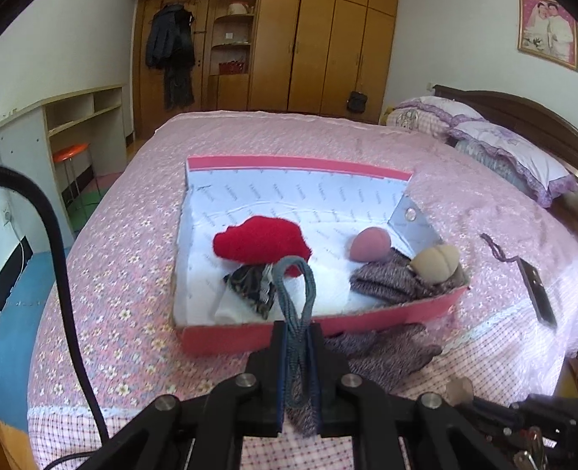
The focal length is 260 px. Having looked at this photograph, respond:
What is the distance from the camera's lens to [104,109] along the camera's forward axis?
1360 millimetres

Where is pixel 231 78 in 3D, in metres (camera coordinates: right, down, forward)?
(-0.633, -1.755, 2.477)

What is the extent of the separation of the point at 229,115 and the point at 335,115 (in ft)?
7.08

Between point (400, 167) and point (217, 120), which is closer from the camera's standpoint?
point (400, 167)

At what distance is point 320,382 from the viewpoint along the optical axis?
73 mm

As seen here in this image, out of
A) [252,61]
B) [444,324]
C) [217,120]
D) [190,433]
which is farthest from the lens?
[252,61]

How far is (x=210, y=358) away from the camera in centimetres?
18.4

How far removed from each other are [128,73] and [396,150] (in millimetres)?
3111

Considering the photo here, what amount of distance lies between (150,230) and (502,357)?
449 millimetres

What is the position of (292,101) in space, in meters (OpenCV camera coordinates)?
(0.035, -1.515, 2.674)

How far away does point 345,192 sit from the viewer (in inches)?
12.63

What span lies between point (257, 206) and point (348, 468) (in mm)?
284

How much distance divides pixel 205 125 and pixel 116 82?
87.63 inches

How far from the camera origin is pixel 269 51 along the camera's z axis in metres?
2.28

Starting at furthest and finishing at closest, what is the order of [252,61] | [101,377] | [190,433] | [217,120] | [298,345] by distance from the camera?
1. [252,61]
2. [217,120]
3. [101,377]
4. [298,345]
5. [190,433]

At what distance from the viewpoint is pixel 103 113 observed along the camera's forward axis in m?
1.46

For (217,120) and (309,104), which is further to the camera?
(309,104)

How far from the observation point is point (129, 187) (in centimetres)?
42.4

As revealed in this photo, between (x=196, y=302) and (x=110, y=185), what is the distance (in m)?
1.93

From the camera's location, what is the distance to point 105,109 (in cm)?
127.4

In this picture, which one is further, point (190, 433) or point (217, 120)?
point (217, 120)

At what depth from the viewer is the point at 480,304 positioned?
258 millimetres

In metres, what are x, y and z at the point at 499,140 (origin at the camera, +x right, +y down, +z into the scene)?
(1.059, -0.523, 0.942)
